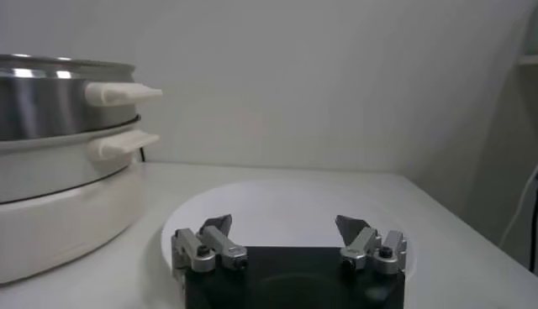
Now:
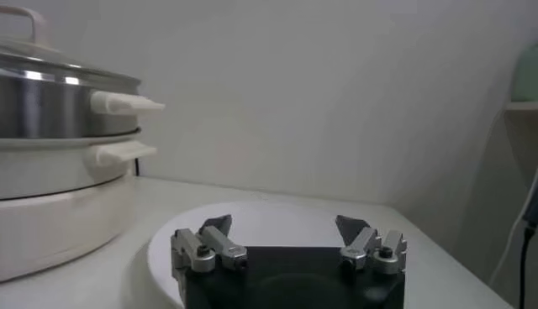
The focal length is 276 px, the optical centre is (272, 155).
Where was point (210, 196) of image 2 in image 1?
[218, 177]
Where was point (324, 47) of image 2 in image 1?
[323, 13]
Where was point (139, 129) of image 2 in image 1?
[138, 117]
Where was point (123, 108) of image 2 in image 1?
[119, 98]
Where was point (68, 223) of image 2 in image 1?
[80, 218]
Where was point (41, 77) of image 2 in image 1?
[31, 74]
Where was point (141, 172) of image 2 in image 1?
[147, 157]
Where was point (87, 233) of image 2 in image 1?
[100, 225]
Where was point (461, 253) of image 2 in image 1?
[471, 214]
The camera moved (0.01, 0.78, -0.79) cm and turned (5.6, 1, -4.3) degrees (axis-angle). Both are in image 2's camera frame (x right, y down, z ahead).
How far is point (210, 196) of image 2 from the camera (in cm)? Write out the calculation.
Match in image 1: (218, 177)
Lens distortion: small
Without the rotation = (218, 177) rotated by (-5.6, -1, 4.3) degrees = (210, 200)
Parallax in y = 200 - 196 = 4 px, too small to triangulate
Depth ~ 60.2 cm
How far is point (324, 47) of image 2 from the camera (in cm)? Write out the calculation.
Match in image 1: (323, 13)
Lens distortion: small
Without the rotation = (323, 13) rotated by (-5.6, -1, 4.3) degrees = (325, 50)
Parallax in y = 50 - 47 = 3 px, too small to triangulate
Depth ~ 60.6 cm
